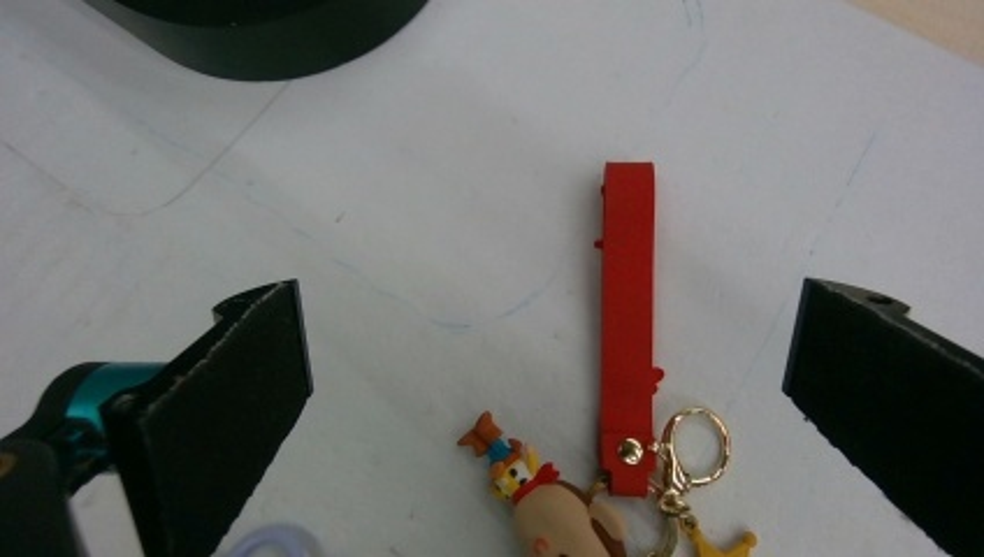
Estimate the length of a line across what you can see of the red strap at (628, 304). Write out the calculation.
Actual size ~ 10.6 cm
Edges: (627, 163), (631, 495)
Apparent size = sqrt((631 - 627)**2 + (495 - 163)**2) = 332 px
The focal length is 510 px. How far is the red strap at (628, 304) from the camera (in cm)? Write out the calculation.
Distance = focal length * actual size / apparent size = 510 * 10.6 / 332 = 16.3 cm
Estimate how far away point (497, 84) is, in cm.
19.8
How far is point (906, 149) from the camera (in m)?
0.186
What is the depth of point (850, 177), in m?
0.184
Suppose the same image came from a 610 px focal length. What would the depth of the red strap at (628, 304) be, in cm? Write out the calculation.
Distance = focal length * actual size / apparent size = 610 * 10.6 / 332 = 19.5 cm
